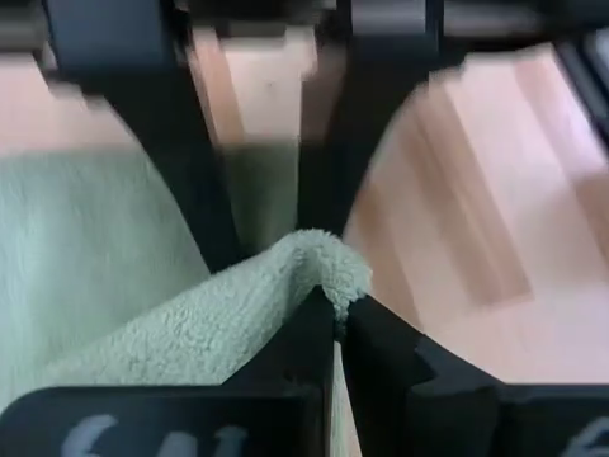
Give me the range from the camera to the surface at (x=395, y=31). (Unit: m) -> 0.087 m
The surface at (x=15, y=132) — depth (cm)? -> 15.6 cm
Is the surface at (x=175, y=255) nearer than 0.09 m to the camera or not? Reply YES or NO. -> NO
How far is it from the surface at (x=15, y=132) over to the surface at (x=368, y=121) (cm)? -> 13.9 cm
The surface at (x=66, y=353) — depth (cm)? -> 13.0 cm
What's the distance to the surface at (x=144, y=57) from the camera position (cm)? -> 8.0 cm
